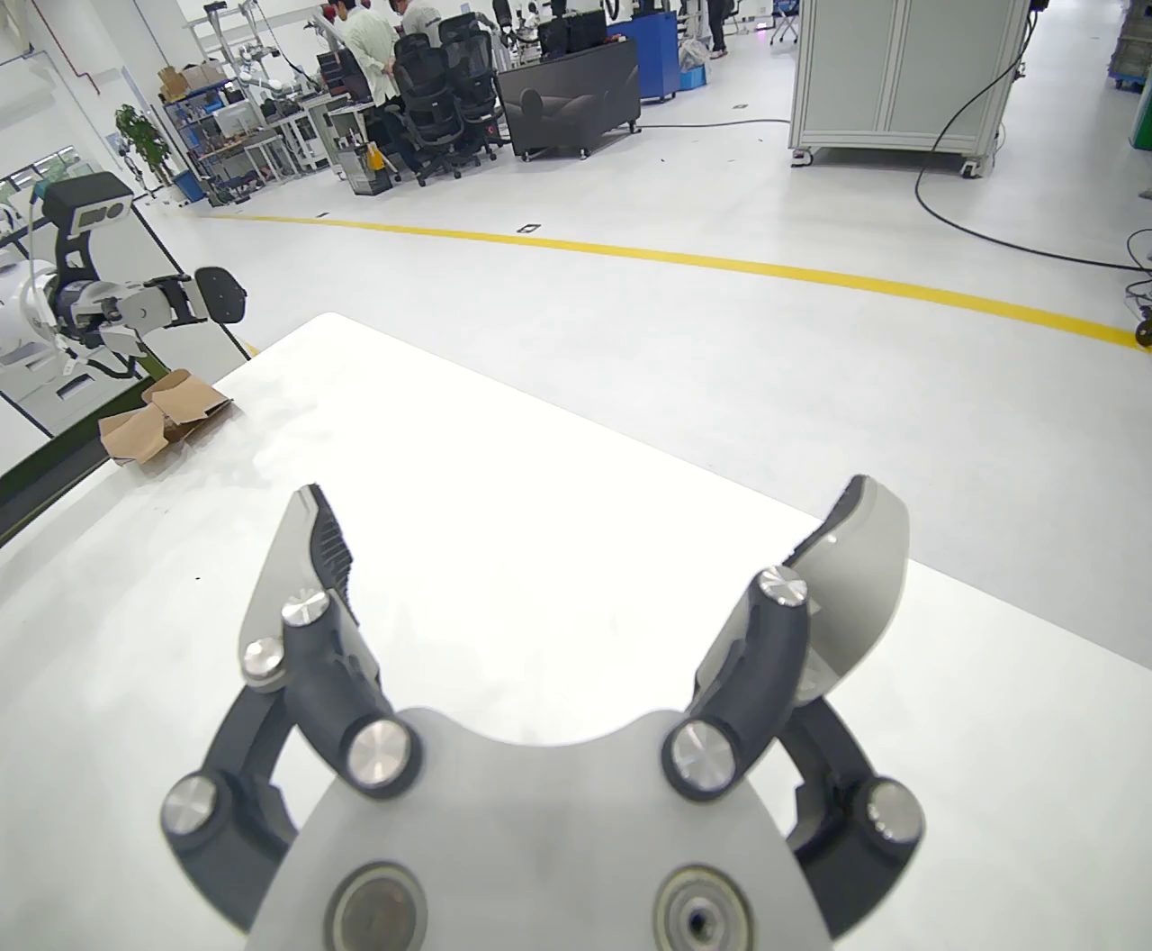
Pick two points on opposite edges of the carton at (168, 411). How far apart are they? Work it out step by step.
Actual span ≈ 13.2 cm
Edges: (108, 452), (208, 385)
Span in pixels = √((208 - 108)² + (452 - 385)²) = 120 px
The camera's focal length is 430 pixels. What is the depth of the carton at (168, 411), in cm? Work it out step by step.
Depth = focal length × actual span / span in pixels = 430 × 13.2 / 120 = 47.3 cm
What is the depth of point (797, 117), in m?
2.047
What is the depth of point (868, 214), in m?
1.838
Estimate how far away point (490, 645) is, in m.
0.291
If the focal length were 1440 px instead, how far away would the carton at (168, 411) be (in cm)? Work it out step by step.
Depth = focal length × actual span / span in pixels = 1440 × 13.2 / 120 = 158.4 cm
